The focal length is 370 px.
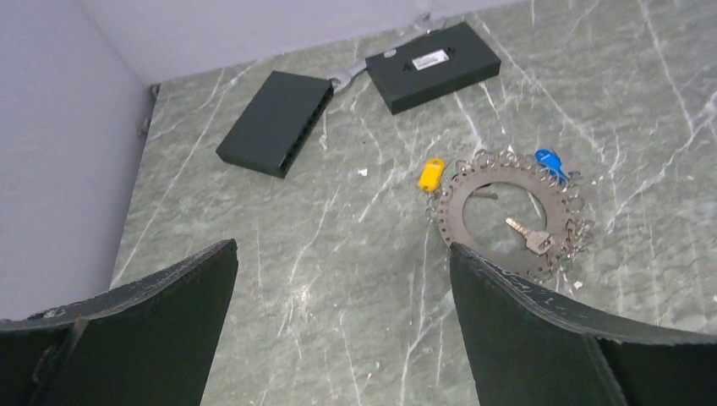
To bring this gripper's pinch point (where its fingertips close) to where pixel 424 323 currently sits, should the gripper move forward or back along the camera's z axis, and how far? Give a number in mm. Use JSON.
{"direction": "forward", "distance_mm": 205}

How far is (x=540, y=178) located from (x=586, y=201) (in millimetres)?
52

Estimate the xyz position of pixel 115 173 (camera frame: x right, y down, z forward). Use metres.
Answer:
(-0.348, -0.045, 0.520)

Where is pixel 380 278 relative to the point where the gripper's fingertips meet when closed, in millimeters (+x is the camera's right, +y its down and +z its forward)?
(31, 60, 235)

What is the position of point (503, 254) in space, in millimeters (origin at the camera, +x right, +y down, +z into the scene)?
(150, 50, 375)

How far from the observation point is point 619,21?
51.2 cm

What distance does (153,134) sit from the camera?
1.837 ft

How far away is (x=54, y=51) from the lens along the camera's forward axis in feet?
1.503

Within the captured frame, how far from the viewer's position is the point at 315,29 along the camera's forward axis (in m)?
0.582

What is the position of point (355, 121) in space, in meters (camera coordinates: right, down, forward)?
(-0.003, -0.115, 0.500)

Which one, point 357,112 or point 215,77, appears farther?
point 215,77

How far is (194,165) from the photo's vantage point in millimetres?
511

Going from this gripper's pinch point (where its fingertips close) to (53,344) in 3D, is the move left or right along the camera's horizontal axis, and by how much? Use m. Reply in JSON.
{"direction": "left", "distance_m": 0.044}

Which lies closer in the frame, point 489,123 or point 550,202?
point 550,202

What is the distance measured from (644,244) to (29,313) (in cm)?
61.7

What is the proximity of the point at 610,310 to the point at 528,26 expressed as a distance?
418 mm

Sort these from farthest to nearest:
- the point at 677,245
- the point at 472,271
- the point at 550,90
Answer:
the point at 550,90 > the point at 677,245 > the point at 472,271

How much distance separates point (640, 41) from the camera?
0.488 metres

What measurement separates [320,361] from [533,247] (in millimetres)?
242

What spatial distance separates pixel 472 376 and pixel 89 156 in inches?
20.93

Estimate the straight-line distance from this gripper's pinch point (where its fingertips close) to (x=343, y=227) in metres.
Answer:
0.273

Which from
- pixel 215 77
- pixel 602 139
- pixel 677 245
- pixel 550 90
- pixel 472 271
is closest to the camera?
pixel 472 271

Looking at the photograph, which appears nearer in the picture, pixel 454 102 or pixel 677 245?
pixel 677 245

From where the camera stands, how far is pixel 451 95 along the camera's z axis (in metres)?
0.496

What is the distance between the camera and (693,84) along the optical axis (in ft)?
1.442

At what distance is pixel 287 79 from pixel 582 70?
0.405 m

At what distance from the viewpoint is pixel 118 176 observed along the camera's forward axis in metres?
0.526
